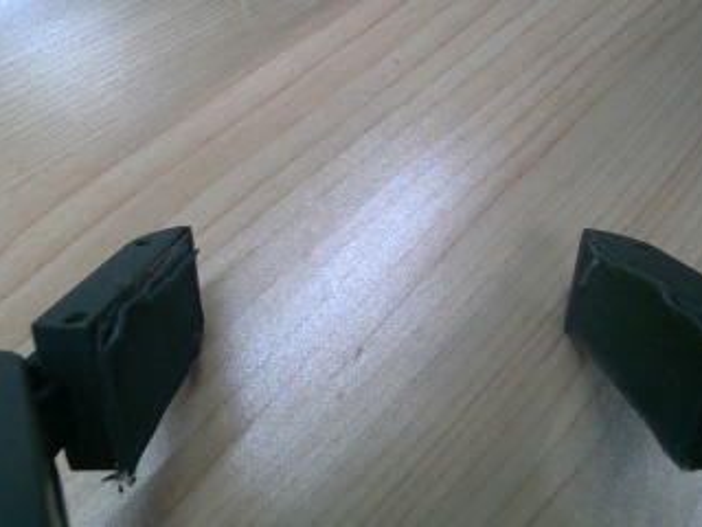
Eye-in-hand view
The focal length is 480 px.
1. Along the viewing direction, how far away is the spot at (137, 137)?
124 millimetres.
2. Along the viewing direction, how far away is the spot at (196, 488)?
90 millimetres.
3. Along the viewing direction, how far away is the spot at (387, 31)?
141 millimetres.
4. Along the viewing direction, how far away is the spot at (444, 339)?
103 millimetres.
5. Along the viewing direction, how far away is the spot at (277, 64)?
135 millimetres.
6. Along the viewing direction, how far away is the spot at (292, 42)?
139 millimetres.
